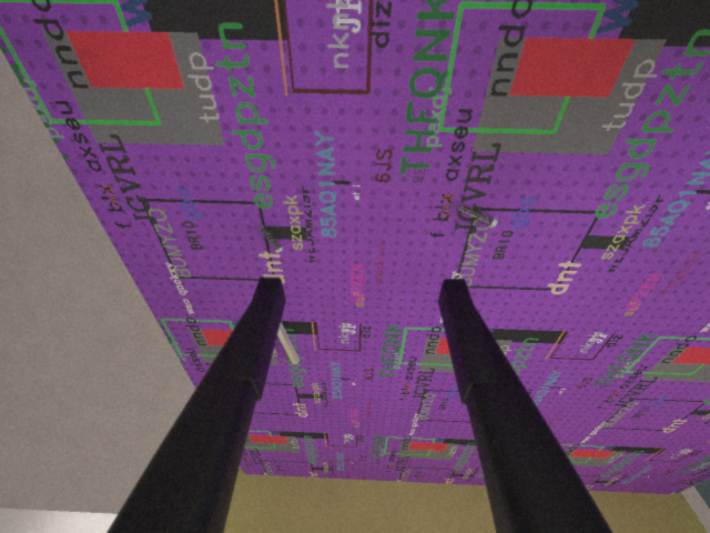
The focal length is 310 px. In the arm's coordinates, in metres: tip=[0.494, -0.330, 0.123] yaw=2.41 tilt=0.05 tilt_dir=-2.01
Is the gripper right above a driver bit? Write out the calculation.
Driver bit: at (287, 344)
Where the gripper would land: (364, 188)
Offset right in the image ≈ -0.071 m
Offset up in the image ≈ -0.153 m
Image right, in the arm's axes = (cos(yaw), sin(yaw)) = (cos(2.41), sin(2.41)) = (-0.744, 0.668)
Image up, in the arm's axes = (-sin(yaw), cos(yaw)) = (-0.668, -0.744)
Move = offset right × image right + offset up × image up = -0.071 × (-0.744, 0.668) + (-0.153) × (-0.668, -0.744) = (0.155, 0.066) m
Target = tip + move = (0.494, -0.330) + (0.155, 0.066) = (0.649, -0.264) m
Distance to move = √(0.155² + 0.066²) = 0.168 m
Lined up (within 0.02 m)? 0.168 ≥ 0.02, so no
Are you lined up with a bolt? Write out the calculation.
Bolt: at (271, 239)
Where the gripper would land: (364, 188)
Offset right in the image ≈ -0.066 m
Offset up in the image ≈ -0.038 m
Image right, in the arm's axes = (cos(yaw), sin(yaw)) = (cos(2.41), sin(2.41)) = (-0.744, 0.668)
Image up, in the arm's axes = (-sin(yaw), cos(yaw)) = (-0.668, -0.744)
Move = offset right × image right + offset up × image up = -0.066 × (-0.744, 0.668) + (-0.038) × (-0.668, -0.744) = (0.074, -0.016) m
Target = tip + move = (0.494, -0.330) + (0.074, -0.016) = (0.568, -0.346) m
Distance to move = √(0.074² + (-0.016)²) = 0.076 m
Lined up (within 0.02 m)? 0.076 ≥ 0.02, so no
